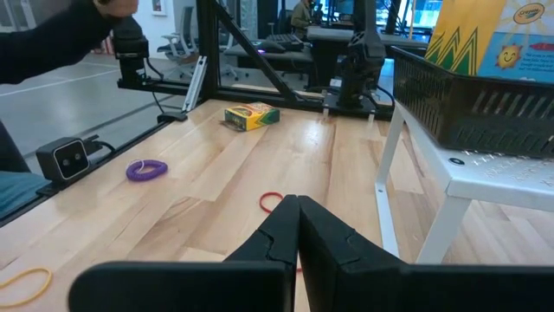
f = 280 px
Sanity check: how long is the yellow-and-green crayon box @ (248, 116) really?
Answer: 11.2 cm
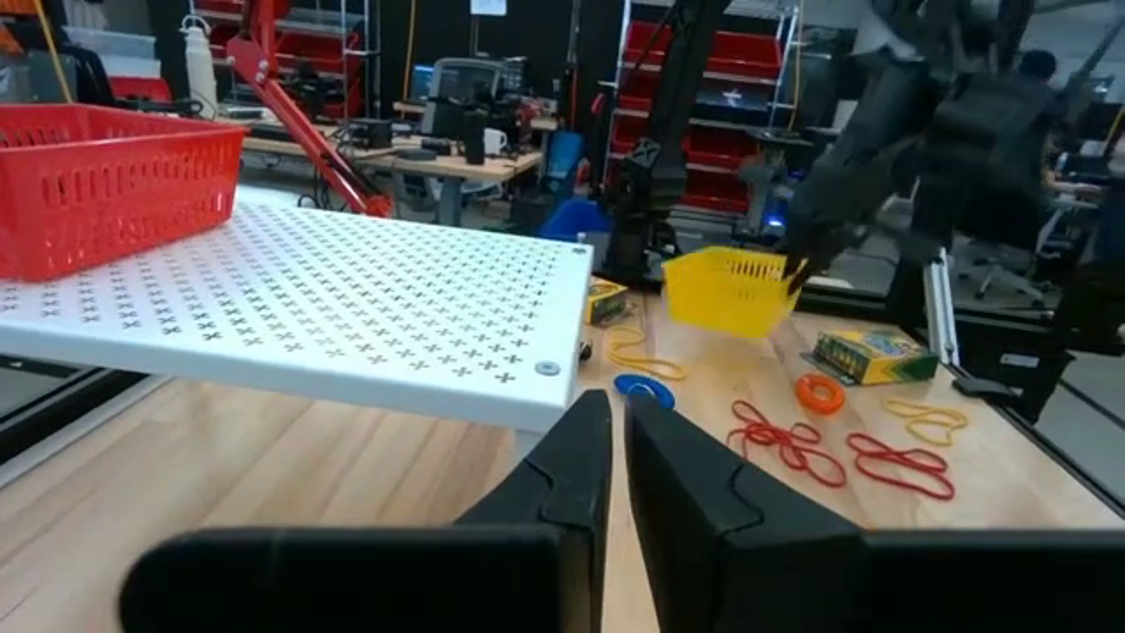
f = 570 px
Sanity check: how long is the yellow-and-green cardboard crayon box @ (881, 357) really?
Answer: 11.6 cm
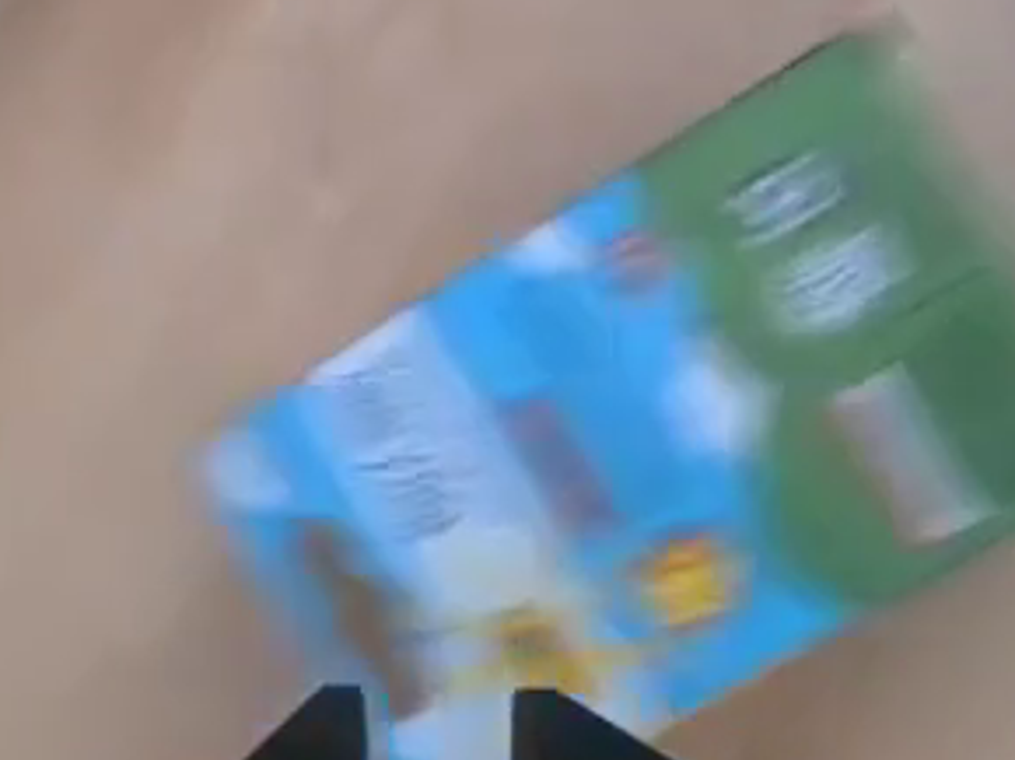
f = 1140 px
Sanity check: how long is the flat-lying crayon box @ (740, 397) really?
Answer: 11.0 cm
